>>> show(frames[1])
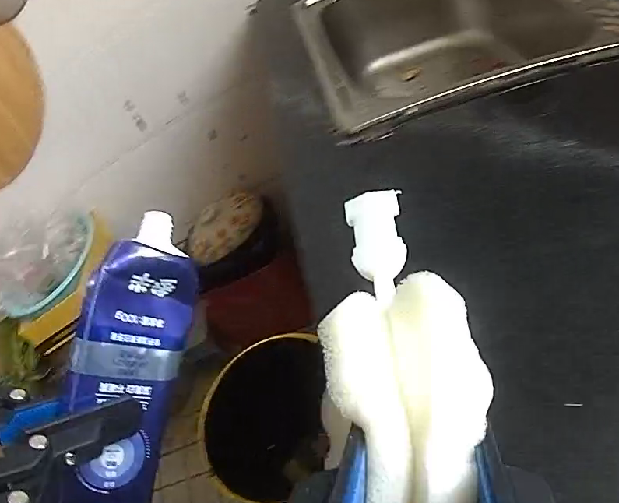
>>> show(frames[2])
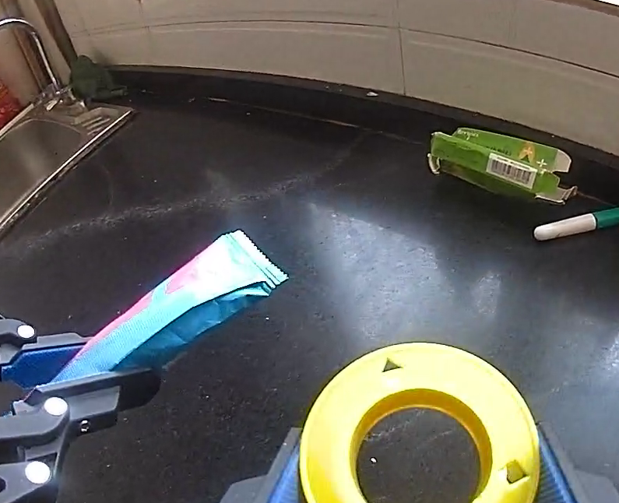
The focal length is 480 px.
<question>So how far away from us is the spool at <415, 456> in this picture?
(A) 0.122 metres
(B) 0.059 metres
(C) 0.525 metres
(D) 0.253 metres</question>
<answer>D</answer>
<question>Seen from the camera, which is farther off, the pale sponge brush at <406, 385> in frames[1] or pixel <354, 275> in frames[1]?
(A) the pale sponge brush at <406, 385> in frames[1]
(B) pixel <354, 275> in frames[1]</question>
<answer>B</answer>
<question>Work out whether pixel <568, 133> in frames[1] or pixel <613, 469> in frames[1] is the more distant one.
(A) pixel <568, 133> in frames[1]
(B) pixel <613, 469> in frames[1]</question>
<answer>A</answer>
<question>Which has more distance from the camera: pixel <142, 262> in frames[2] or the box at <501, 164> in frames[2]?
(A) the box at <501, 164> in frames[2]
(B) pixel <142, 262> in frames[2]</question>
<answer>B</answer>
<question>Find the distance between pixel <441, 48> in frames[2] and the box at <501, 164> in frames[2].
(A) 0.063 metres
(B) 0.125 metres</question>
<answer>B</answer>
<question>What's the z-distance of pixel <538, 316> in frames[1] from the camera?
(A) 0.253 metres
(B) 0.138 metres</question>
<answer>A</answer>
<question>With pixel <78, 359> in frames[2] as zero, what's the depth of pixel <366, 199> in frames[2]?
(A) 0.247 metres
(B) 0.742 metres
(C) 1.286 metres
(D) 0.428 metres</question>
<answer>A</answer>
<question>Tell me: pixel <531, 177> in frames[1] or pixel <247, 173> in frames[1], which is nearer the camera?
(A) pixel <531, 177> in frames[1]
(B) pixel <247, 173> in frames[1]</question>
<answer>A</answer>
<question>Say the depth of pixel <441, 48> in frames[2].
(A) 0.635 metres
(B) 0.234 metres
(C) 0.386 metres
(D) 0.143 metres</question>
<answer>C</answer>
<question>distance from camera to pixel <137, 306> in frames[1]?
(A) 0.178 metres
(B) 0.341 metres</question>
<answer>A</answer>
